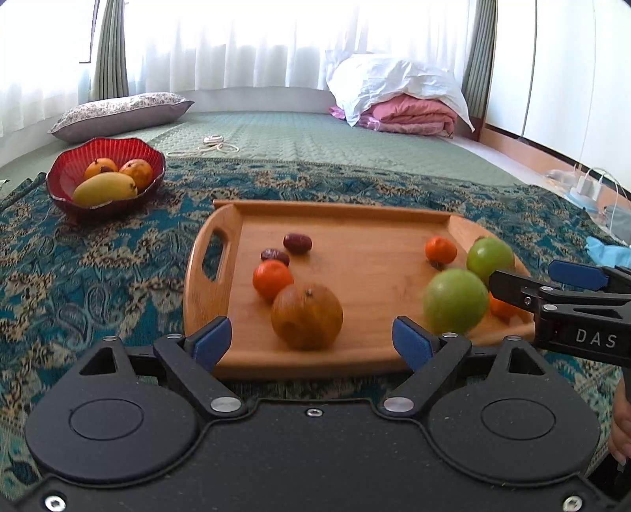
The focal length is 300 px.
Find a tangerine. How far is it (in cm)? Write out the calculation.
Position in the image: (272, 276)
Opposite edges: (256, 290), (285, 265)
Span in the image = sqrt((285 - 256)^2 + (290 - 265)^2) = 38 px
Physical span: about 3.2 cm
Distance = focal length * physical span / span in the image = 300 * 3.2 / 38 = 25.3 cm
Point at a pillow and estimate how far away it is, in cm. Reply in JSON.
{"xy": [103, 118], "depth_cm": 90.3}
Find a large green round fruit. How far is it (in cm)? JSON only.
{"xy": [456, 297], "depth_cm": 20.9}
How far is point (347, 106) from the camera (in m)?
1.28
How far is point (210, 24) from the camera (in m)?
1.19
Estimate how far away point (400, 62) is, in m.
1.22
